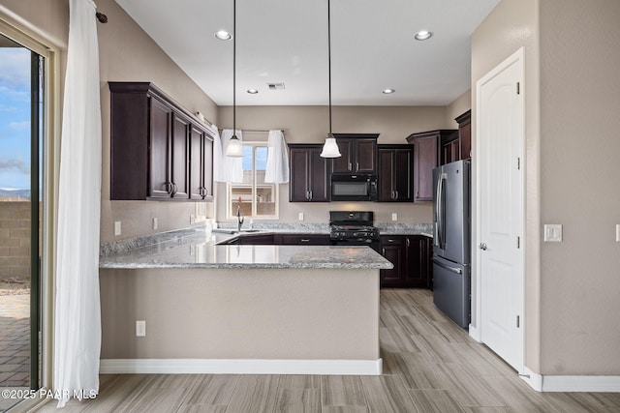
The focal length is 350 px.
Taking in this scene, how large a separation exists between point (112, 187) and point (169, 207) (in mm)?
1316

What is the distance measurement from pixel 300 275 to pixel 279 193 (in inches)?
131

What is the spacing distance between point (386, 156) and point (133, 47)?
3695 millimetres

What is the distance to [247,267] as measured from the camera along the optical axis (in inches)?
94.5

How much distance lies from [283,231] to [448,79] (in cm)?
313

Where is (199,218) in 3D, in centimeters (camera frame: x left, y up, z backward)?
(162, -17, -509)

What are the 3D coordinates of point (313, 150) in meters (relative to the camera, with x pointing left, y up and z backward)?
(-0.05, 0.88, -5.45)

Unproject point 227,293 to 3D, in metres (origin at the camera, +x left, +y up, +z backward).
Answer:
(0.61, -0.64, -2.55)

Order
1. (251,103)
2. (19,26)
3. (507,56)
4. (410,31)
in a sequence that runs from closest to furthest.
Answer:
(19,26)
(507,56)
(410,31)
(251,103)

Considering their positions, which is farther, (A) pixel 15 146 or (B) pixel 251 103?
(B) pixel 251 103

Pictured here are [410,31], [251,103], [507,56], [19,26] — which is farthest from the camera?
[251,103]

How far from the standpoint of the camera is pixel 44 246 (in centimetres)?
226

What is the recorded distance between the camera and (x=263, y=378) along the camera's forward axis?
248 centimetres

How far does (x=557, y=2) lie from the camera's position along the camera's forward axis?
2328 mm

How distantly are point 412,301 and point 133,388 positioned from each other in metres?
3.36

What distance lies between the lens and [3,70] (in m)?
2.00

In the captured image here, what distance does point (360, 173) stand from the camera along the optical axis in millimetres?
5398

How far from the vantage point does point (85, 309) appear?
2.23 metres

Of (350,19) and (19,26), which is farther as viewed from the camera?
(350,19)

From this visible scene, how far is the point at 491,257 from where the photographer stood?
2951 millimetres

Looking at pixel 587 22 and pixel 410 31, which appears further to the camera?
pixel 410 31

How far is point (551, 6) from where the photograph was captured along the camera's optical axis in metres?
2.33

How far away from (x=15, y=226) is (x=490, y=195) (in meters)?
3.43
